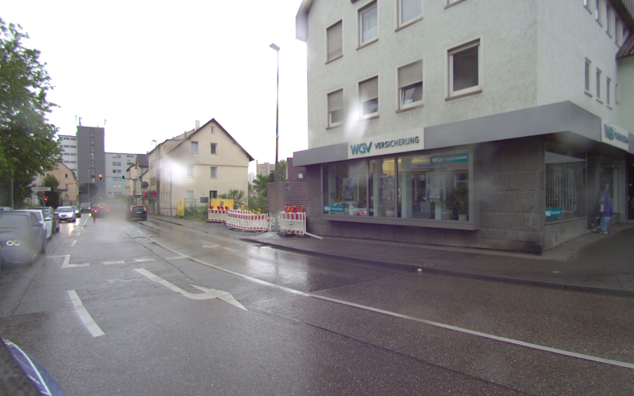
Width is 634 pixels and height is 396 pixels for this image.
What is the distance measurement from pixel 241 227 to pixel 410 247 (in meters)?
13.6

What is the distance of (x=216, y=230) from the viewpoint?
75.2 ft

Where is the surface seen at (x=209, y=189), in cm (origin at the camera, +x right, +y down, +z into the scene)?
(-1321, -108, 4273)

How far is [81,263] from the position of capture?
954 centimetres

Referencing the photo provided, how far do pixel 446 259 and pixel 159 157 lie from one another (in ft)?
152

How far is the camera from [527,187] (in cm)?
904

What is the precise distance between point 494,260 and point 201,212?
31565mm

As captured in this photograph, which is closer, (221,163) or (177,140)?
(221,163)

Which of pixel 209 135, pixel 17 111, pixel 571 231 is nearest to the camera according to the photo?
pixel 571 231

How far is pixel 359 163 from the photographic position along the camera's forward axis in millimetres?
13253

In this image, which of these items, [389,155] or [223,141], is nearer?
[389,155]

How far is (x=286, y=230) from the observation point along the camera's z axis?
53.9 ft

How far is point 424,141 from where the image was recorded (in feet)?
35.0

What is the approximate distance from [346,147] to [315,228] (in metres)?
4.23

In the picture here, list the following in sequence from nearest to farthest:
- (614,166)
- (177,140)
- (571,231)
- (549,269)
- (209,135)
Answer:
(549,269) < (571,231) < (614,166) < (209,135) < (177,140)

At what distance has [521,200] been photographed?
9130 mm

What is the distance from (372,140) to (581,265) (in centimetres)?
686

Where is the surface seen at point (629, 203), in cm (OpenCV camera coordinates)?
(1291, 21, 1457)

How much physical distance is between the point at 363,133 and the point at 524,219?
6390 millimetres

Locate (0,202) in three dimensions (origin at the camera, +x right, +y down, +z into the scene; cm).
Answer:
(-2792, 40, 3040)

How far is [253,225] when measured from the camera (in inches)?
818

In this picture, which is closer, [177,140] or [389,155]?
[389,155]

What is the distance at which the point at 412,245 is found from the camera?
38.1 feet
